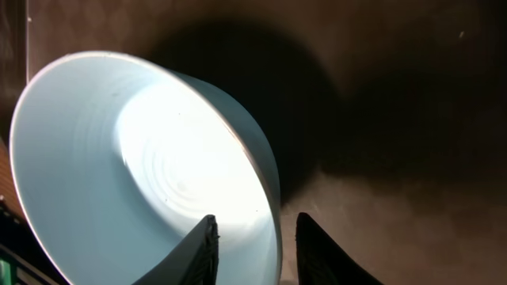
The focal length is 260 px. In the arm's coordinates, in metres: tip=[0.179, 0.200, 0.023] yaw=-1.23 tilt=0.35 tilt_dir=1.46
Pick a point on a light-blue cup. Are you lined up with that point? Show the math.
Light-blue cup: at (141, 154)
Spot straight below the gripper: (273, 194)
Offset right in the image ≈ -0.072 m
Offset up in the image ≈ 0.014 m
Image right, in the arm's axes = (cos(yaw), sin(yaw)) = (cos(-1.23), sin(-1.23)) = (0.334, -0.942)
Image up, in the arm's axes = (-sin(yaw), cos(yaw)) = (0.942, 0.334)
Move = offset right × image right + offset up × image up = -0.072 × (0.334, -0.942) + 0.014 × (0.942, 0.334) = (-0.011, 0.072) m
Target = tip + move = (0.179, 0.200) + (-0.011, 0.072) = (0.168, 0.272) m
Length of the move = √((-0.011)² + 0.072²) = 0.073 m
Lined up (within 0.02 m)? 0.073 ≥ 0.02, so no
